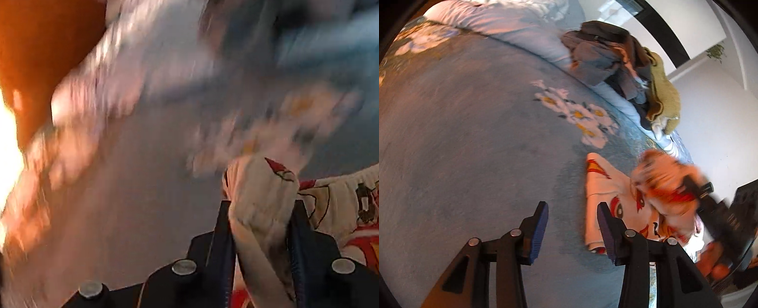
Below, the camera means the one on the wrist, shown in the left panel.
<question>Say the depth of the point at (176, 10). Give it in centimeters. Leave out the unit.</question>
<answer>69</answer>
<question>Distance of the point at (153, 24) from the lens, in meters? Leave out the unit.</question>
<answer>0.70</answer>
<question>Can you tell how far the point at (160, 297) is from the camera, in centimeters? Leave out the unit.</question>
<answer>7</answer>
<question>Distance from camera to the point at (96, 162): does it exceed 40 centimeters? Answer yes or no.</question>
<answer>yes</answer>
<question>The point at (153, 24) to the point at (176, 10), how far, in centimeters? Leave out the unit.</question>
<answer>7</answer>
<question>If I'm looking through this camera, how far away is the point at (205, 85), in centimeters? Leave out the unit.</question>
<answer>50</answer>
